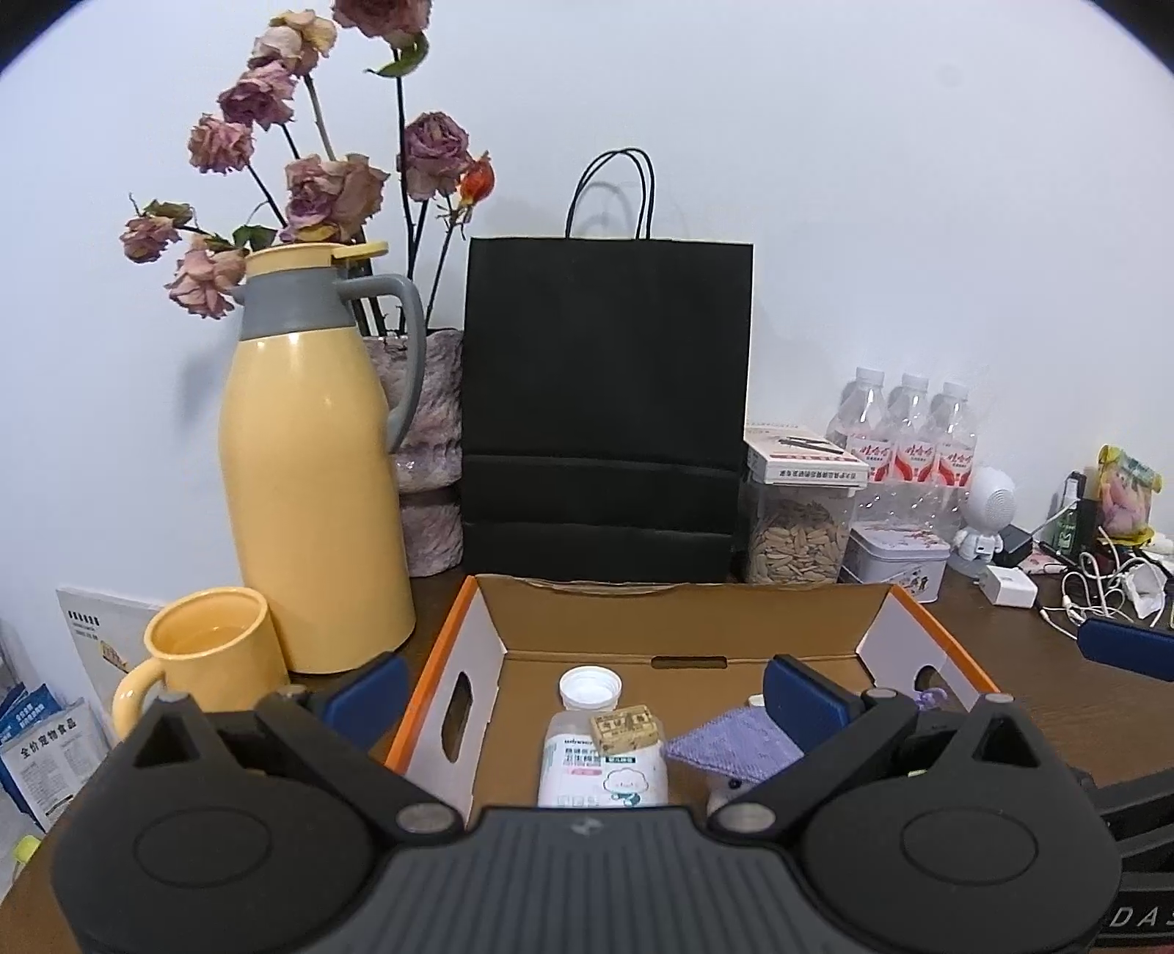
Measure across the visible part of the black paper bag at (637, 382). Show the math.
Physical size ≈ 25.2 cm
Opposite edges: (464, 375), (746, 387)
Size in pixels = √((746 − 464)² + (387 − 375)²) = 282 px
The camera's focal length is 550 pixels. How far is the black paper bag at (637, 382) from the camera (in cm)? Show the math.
Distance = focal length × physical size ÷ size in pixels = 550 × 25.2 ÷ 282 = 49.1 cm
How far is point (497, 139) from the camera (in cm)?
47.9
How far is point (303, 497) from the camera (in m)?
0.337
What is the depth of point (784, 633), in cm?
40.5
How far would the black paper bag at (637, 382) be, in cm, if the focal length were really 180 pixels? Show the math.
Distance = focal length × physical size ÷ size in pixels = 180 × 25.2 ÷ 282 = 16.1 cm
